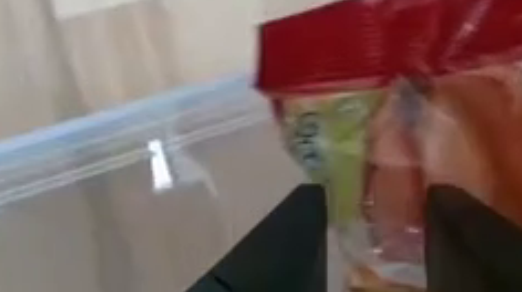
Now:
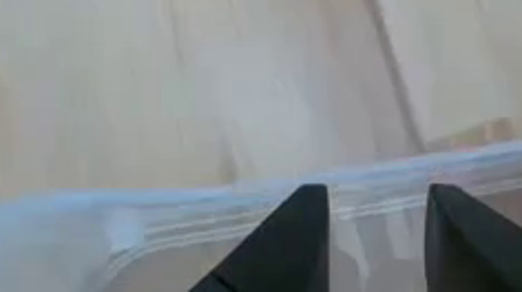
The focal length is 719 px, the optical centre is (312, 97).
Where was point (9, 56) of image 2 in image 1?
out of view
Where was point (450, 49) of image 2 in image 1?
out of view
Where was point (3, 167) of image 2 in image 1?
out of view
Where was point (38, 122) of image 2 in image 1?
out of view
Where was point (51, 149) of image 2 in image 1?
out of view
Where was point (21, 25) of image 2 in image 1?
out of view
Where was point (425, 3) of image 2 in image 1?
out of view
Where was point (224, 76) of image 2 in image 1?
out of view
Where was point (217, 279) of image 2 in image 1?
on the gripper
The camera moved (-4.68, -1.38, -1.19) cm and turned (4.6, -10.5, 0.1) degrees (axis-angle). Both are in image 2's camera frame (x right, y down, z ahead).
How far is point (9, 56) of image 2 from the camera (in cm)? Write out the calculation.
Match in image 1: out of view, so can't triangulate
Depth ≈ 14.7 cm
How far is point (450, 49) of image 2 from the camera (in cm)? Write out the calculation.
Match in image 1: out of view, so can't triangulate
Depth ≈ 16.1 cm
